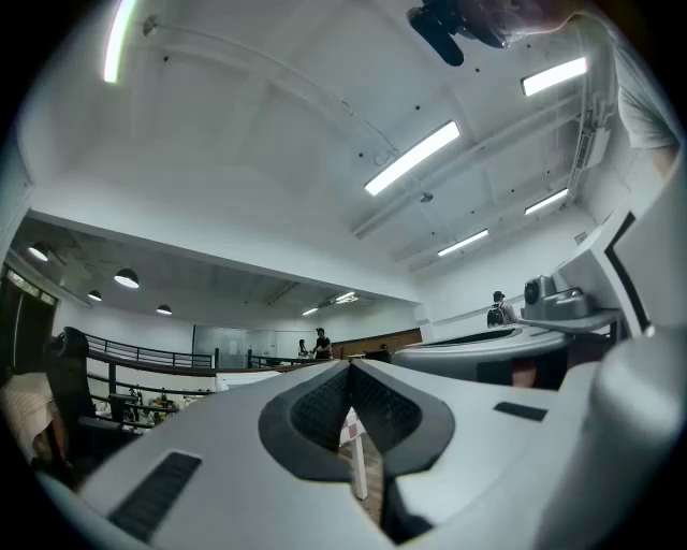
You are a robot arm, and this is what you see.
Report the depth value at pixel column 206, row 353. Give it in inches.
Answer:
164.4 in, roughly.
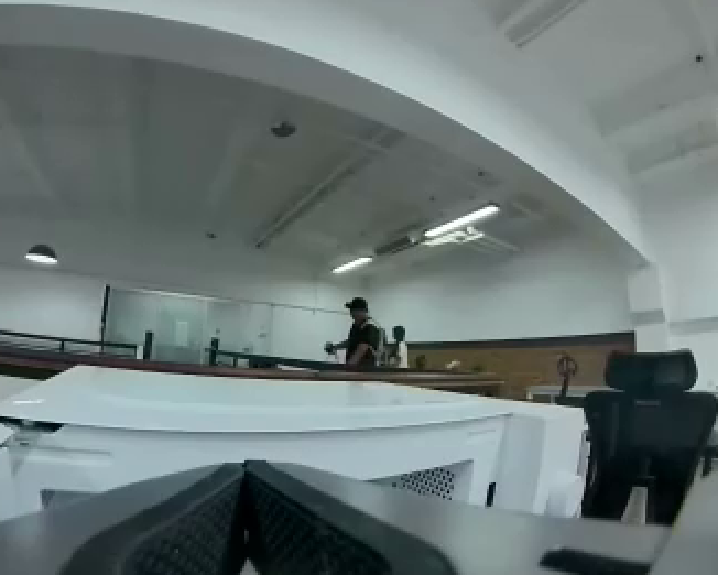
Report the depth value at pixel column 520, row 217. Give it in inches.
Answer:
192.2 in, roughly.
